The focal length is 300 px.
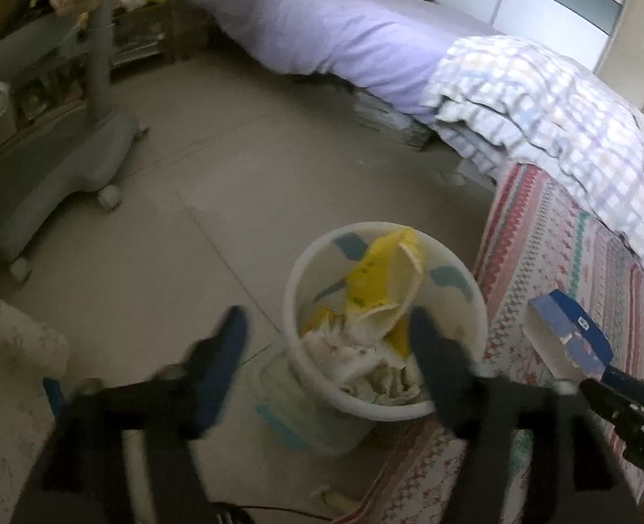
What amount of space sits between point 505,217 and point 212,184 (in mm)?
631

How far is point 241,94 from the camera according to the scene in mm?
934

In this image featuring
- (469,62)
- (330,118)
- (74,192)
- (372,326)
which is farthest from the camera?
(330,118)

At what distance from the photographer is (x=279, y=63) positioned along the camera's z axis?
0.80 meters

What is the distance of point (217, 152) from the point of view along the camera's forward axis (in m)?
0.75

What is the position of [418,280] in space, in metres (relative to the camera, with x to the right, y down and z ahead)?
(0.080, 0.016, 0.242)

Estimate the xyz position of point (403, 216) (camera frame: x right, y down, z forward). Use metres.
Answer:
(0.202, -0.112, 0.726)

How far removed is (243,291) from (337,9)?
73.9 cm

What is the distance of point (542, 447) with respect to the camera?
0.176 feet

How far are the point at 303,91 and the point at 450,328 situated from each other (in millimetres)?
1008

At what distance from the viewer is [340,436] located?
1.115 feet

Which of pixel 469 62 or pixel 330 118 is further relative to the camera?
pixel 330 118

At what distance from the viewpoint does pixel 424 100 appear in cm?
48.6

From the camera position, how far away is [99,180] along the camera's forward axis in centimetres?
54.9

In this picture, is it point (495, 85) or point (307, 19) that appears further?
point (307, 19)

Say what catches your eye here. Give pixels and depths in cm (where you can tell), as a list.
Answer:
- white bin (384,320): 28.0 cm
- yellow wrapper (384,271): 27.9 cm
- patterned striped blanket (584,271): 29.7 cm
- crumpled white snack bag (364,364)
- floor (154,242): 57.8 cm

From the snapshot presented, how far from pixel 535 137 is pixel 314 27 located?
2.062ft

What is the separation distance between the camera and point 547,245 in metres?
0.31
